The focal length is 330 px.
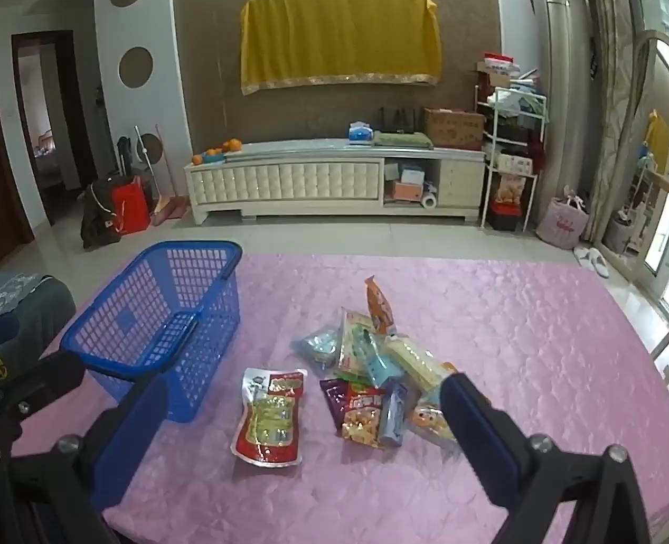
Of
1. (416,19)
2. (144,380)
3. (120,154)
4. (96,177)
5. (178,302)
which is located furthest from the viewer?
(96,177)

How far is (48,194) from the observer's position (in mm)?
2755

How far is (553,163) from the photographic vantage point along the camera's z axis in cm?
143.6

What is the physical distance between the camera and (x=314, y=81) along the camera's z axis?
5.311 ft

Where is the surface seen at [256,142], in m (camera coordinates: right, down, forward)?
(-0.488, -0.838, 1.922)

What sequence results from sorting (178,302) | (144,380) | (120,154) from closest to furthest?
(144,380), (178,302), (120,154)

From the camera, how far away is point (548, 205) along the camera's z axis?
4.961 feet

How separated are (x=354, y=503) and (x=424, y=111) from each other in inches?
77.41

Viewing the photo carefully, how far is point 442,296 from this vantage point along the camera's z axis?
1.794 ft

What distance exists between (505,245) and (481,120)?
26.95 inches

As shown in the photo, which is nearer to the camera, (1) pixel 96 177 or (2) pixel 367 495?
(2) pixel 367 495

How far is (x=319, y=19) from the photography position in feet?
4.60

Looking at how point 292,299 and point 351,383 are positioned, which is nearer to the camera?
point 351,383

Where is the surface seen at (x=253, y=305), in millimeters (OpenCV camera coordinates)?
(-137, 56, 536)

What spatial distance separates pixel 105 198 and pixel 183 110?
766 millimetres

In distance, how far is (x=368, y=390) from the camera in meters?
0.37

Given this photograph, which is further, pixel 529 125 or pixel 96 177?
pixel 96 177

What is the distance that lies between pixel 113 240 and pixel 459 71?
7.869 feet

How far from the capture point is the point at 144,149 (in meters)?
1.86

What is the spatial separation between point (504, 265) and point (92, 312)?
2.423 ft

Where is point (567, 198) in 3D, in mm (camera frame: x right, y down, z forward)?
(1334, -420, 1449)

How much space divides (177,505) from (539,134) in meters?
2.00

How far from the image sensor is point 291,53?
59.86 inches
